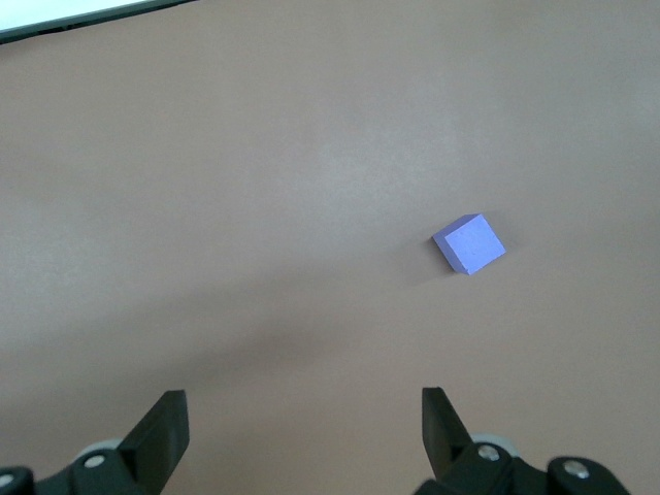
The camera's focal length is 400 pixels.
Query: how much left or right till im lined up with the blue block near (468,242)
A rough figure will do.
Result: Right 193 mm.
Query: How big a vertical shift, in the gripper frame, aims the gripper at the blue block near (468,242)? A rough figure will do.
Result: Up 26 mm.
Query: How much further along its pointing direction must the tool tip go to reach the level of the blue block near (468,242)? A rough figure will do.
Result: Approx. 362 mm.
